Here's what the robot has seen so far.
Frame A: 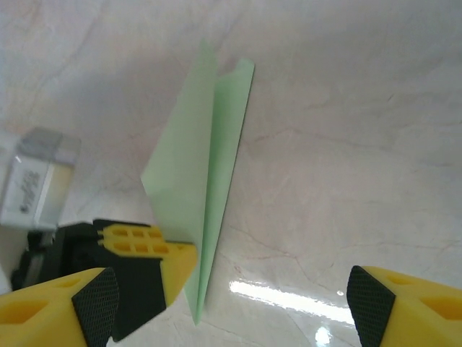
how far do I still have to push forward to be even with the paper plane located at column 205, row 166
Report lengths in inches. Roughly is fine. 5 in
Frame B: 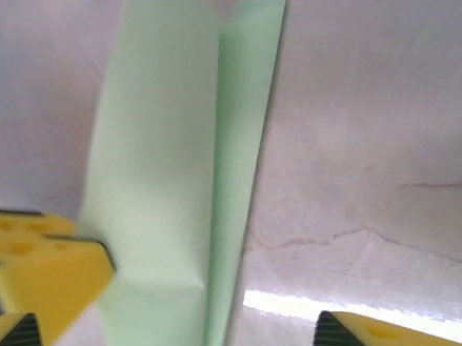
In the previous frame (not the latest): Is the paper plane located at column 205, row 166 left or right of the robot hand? left
